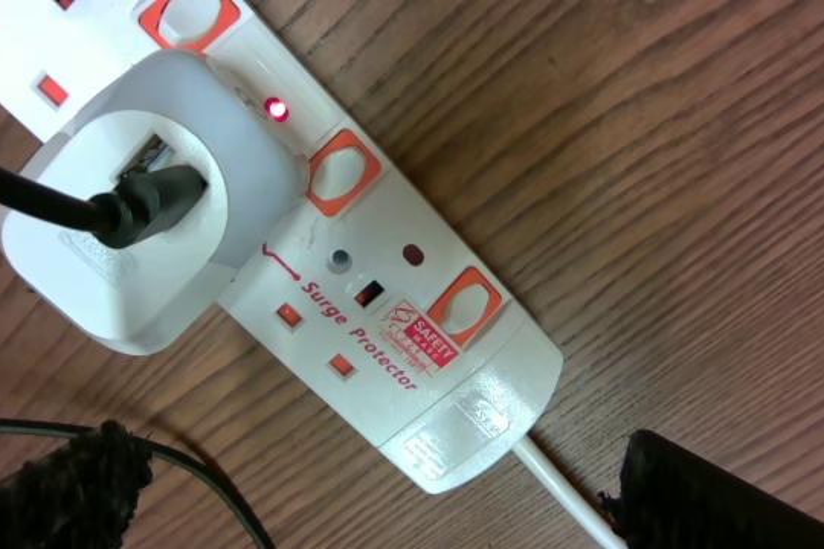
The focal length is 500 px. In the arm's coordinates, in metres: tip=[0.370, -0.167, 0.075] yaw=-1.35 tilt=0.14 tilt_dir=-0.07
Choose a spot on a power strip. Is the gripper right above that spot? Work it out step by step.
Power strip: at (366, 296)
Where the gripper would land: (378, 334)
Error right in the picture ≈ -0.003 m
Error up in the picture ≈ 0.012 m
Picture right, in the arm's axes = (cos(yaw), sin(yaw)) = (cos(-1.35), sin(-1.35)) = (0.219, -0.976)
Picture up, in the arm's axes = (-sin(yaw), cos(yaw)) = (0.976, 0.219)
Move = error right · picture right + error up · picture up = -0.003 · (0.219, -0.976) + 0.012 · (0.976, 0.219) = (0.011, 0.006) m
Goal = tip + move = (0.370, -0.167) + (0.011, 0.006) = (0.381, -0.161) m
Length of the move = √(0.011² + 0.006²) = 0.013 m
Lined up (within 0.02 m)? 0.013 < 0.02, so yes
